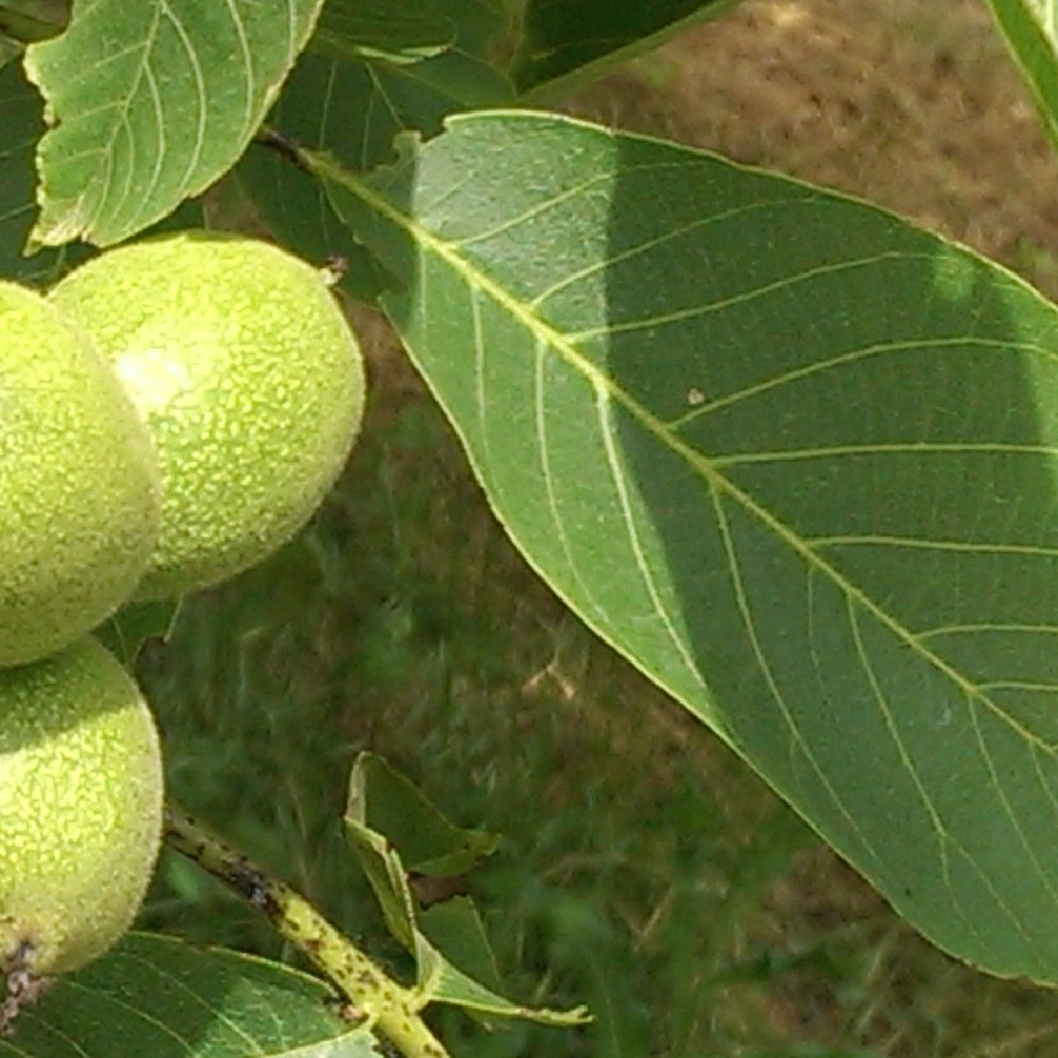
the green leaf @ (x=354, y=139) depth (cm) ... 51.8
